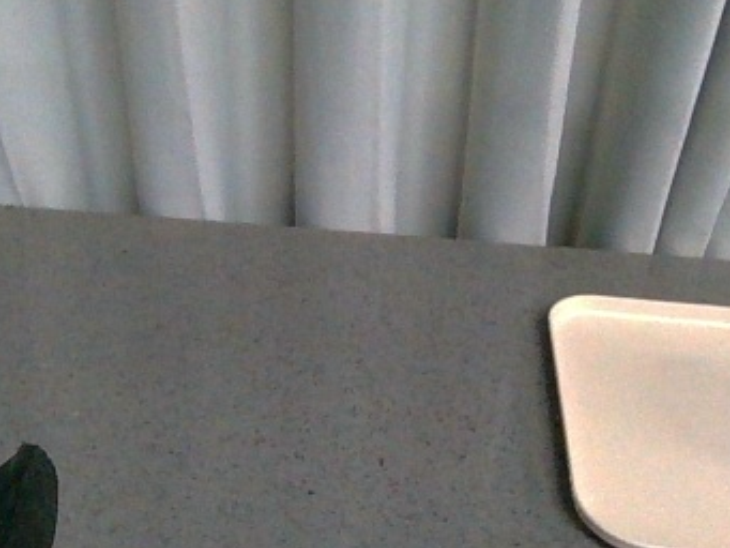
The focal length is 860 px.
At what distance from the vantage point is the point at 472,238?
0.692 metres

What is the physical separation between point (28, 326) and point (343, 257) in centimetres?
23.4

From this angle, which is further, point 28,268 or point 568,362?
point 28,268

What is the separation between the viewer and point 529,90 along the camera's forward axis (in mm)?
598

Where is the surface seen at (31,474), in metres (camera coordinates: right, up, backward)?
(-0.036, -0.022, -0.090)

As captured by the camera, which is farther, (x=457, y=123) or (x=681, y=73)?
(x=457, y=123)

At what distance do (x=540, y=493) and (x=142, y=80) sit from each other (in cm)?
40.3

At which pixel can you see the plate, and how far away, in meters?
(705, 416), 0.494 meters

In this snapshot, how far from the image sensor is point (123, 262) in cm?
63.3

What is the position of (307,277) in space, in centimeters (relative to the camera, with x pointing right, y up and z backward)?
(-4.3, -0.3, -62.5)

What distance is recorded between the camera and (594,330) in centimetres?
57.1

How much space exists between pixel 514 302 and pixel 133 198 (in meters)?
0.323

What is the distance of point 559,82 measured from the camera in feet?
1.948

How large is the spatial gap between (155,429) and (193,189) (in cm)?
25.6

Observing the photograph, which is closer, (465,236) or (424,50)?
(424,50)

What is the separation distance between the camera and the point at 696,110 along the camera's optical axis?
601mm

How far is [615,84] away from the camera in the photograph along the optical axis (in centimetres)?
61.8

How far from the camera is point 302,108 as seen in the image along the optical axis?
633mm
